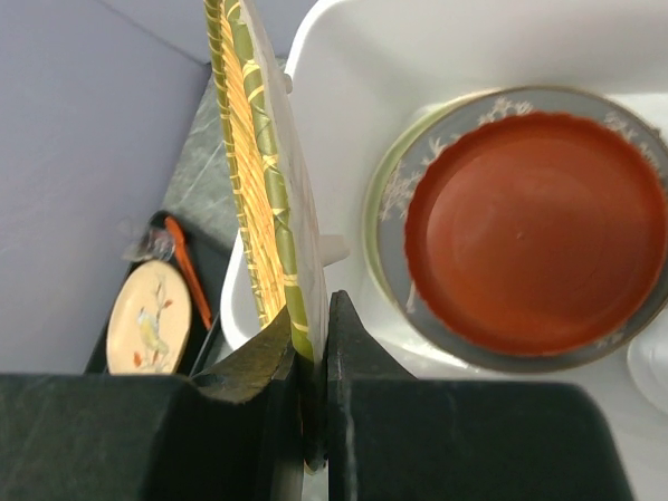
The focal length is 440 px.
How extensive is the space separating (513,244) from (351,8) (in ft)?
0.701

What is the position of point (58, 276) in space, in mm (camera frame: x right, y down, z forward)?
(-422, 39, 670)

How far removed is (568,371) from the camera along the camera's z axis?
311mm

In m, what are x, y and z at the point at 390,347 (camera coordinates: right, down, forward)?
(0.050, 0.086, 0.392)

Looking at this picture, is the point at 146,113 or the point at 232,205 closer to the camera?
the point at 232,205

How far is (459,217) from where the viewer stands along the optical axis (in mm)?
350

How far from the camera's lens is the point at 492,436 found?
0.104ft

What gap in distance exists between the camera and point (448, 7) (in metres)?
0.295

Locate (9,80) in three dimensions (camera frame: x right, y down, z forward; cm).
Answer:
(-42.3, -22.1, 56.6)

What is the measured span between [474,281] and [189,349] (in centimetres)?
39.7

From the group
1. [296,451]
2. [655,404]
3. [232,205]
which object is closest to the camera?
[296,451]

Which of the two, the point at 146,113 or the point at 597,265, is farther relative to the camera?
the point at 146,113

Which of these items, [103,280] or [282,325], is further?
[103,280]

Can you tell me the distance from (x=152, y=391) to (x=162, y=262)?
2.125ft

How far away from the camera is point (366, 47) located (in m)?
0.354

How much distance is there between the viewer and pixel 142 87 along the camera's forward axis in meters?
0.689

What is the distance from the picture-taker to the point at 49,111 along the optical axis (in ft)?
1.992

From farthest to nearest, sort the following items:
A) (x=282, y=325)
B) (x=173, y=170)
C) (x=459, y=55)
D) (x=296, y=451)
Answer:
(x=173, y=170) → (x=459, y=55) → (x=282, y=325) → (x=296, y=451)

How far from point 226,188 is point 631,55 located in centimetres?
49.2

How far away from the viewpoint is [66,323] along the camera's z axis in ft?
2.286

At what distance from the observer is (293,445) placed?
0.253ft

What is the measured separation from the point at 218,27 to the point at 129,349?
608 millimetres

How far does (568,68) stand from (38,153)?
65.5 centimetres
